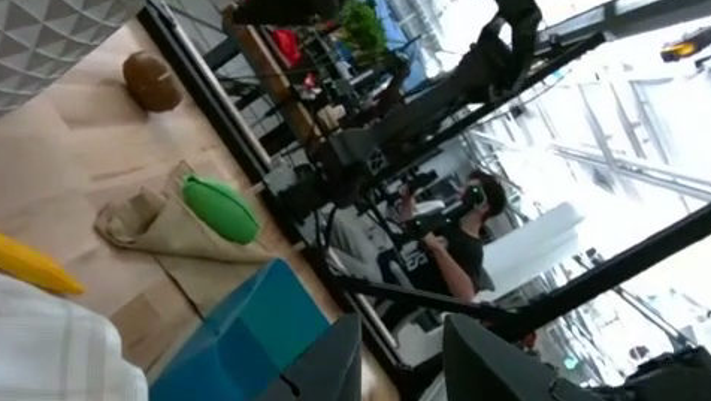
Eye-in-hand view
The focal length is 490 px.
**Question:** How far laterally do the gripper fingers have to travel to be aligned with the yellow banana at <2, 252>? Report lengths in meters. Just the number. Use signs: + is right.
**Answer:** -0.201

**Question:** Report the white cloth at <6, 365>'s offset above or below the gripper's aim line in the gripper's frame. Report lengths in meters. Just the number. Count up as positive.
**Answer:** -0.058

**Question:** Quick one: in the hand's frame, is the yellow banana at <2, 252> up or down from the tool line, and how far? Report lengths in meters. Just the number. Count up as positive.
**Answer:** -0.028

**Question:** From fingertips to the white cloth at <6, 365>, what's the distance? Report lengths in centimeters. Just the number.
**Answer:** 19.1

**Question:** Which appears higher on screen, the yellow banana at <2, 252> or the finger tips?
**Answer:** the yellow banana at <2, 252>

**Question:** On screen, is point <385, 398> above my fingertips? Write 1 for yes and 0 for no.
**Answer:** 0

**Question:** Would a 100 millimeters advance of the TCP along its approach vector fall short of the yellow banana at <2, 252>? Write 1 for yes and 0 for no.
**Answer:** 1

